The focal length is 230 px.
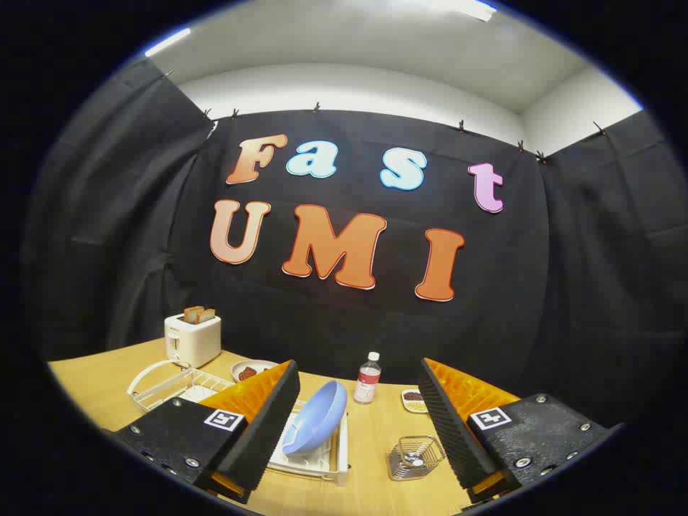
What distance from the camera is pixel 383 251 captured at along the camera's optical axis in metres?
0.816

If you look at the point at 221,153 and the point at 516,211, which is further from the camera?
the point at 221,153

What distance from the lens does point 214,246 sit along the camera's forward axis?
88.2 cm

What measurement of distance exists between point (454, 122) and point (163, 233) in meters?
1.525

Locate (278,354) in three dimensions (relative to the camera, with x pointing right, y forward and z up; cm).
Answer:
(-25.5, 80.0, -41.6)

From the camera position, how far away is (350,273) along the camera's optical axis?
32.18 inches

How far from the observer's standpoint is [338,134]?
35.46 inches

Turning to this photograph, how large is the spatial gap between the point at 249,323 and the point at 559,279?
4.092 ft

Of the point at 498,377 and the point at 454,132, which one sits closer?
the point at 498,377

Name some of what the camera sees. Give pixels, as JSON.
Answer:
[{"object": "dish rack", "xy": [323, 462]}]

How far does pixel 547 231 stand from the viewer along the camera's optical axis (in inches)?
29.47

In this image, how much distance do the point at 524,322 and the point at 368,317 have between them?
0.652 metres

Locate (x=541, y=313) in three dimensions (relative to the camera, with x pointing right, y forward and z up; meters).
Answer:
(0.816, 0.692, -0.256)

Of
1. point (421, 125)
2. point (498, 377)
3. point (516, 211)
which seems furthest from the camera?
point (421, 125)

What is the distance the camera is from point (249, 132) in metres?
0.948

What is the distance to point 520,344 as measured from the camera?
69.5 cm

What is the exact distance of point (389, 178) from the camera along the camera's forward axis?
2.803 ft

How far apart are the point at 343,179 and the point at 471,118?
0.872 metres
